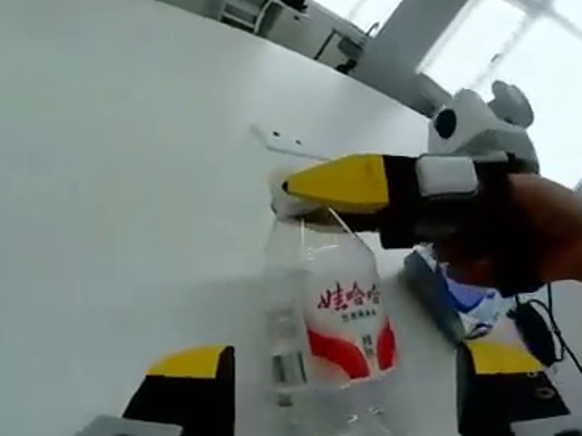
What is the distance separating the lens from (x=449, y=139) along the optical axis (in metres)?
0.219

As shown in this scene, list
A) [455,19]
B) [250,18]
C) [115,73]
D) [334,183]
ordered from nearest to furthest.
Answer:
[334,183]
[115,73]
[455,19]
[250,18]

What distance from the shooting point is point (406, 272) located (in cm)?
33.9

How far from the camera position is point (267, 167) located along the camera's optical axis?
0.355 meters

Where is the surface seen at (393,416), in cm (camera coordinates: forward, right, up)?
(19.2, 6.4, -13.6)

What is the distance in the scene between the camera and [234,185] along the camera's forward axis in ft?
0.985

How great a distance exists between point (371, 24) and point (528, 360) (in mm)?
3723

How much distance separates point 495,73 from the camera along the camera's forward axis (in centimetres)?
217.1

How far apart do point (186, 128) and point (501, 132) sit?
0.944ft

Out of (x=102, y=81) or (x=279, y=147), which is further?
(x=279, y=147)

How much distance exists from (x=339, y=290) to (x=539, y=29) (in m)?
2.996

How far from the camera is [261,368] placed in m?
0.181

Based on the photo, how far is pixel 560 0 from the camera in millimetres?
1618

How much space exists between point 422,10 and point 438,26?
27.4 cm

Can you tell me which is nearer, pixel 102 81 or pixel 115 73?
pixel 102 81

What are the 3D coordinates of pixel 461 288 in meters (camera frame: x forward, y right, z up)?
(0.350, 0.197, -0.086)

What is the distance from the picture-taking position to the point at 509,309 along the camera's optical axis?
395 mm

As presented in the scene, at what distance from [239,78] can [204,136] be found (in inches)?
9.15

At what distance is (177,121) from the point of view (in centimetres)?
32.5

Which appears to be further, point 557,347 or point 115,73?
point 557,347

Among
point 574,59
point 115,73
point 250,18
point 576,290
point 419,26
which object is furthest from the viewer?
point 250,18

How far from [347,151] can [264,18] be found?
313.3cm

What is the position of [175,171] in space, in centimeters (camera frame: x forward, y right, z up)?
(27.0, -9.8, 3.8)
